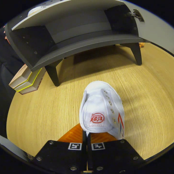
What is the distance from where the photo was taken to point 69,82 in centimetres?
27.8

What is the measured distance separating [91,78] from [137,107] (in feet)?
0.564

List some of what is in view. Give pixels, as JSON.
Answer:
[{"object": "open cabinet", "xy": [79, 38]}, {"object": "tabletop", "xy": [158, 96]}, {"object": "white shoe", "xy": [101, 108]}]

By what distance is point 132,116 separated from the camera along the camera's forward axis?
141 mm

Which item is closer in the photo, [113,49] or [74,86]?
[74,86]

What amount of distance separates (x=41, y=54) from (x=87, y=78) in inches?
7.74

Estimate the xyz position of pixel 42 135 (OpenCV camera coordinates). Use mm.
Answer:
(-130, 161, 160)

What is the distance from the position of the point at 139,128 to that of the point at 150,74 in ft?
0.626

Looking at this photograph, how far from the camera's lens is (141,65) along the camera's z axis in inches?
8.94

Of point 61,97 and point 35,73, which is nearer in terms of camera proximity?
point 61,97

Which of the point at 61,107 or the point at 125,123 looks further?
the point at 61,107

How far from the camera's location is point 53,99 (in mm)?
247

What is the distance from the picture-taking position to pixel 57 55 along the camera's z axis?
17.0 cm

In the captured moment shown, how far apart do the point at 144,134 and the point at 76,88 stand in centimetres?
23.4

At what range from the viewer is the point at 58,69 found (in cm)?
37.2

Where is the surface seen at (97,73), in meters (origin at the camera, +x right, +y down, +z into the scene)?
(0.035, -0.054, 0.266)

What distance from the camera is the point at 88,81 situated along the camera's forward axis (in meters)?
0.252

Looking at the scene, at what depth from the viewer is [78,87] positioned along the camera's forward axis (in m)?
0.248
